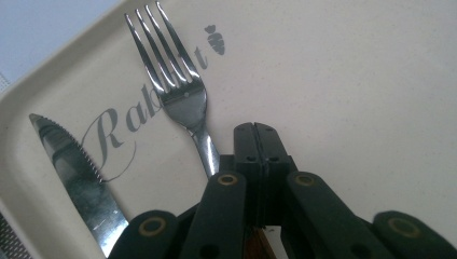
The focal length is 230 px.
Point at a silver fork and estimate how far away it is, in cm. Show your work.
Position in the image: (181, 94)
Edge pixels: (158, 99), (201, 80)
Size in pixels = sqrt((201 - 158)**2 + (99 - 80)**2) = 47 px
Real size ~ 2.4 cm
Depth = focal length * real size / size in pixels = 230 * 2.4 / 47 = 11.7 cm
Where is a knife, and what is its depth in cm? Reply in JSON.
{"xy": [86, 187], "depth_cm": 11.0}
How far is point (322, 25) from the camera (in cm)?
13.1
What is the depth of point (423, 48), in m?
0.126
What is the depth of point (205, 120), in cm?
12.0
